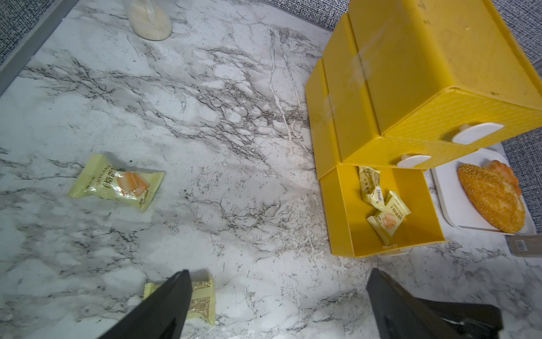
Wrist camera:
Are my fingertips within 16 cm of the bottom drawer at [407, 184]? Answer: No.
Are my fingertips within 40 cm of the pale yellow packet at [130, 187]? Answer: Yes.
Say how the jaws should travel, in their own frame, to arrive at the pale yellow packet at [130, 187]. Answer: Left by 18.0 cm; down by 3.2 cm; forward by 13.7 cm.
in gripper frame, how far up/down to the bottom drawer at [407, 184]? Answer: Down by 9.6 cm.
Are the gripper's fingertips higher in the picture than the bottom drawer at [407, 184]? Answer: No.
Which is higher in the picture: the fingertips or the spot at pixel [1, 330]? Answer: The fingertips.
